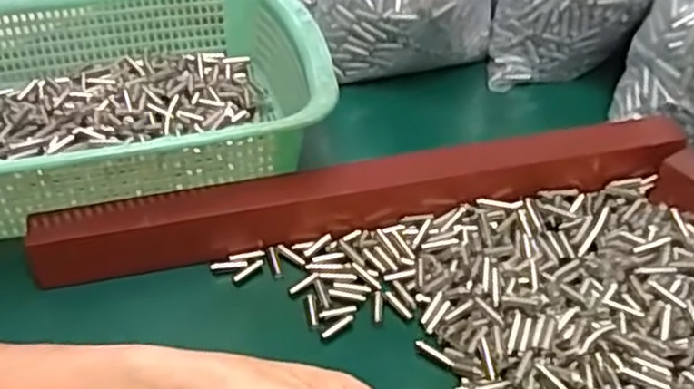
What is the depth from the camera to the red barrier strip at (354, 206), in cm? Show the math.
Edge pixels: (24, 256), (683, 148)
Physical size across the line of sight ≈ 40.6 cm
Size in the image = √((683 − 24)² + (256 − 148)²) = 668 px
Focal length ≈ 720 px
Depth = focal length × physical size / size in the image = 720 × 40.6 / 668 = 43.8 cm
